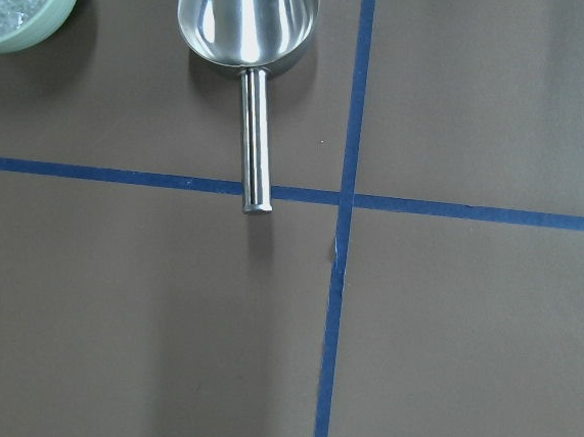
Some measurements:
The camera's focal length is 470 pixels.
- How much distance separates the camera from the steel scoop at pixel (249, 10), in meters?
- approximately 0.330 meters
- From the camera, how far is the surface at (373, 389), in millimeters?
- approximately 341 millimeters
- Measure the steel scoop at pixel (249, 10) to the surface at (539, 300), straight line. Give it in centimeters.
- approximately 29.0 centimeters
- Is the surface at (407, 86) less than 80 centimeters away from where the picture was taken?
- yep
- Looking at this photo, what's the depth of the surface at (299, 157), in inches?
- approximately 13.8 inches
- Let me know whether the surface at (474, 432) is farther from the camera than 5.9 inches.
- yep
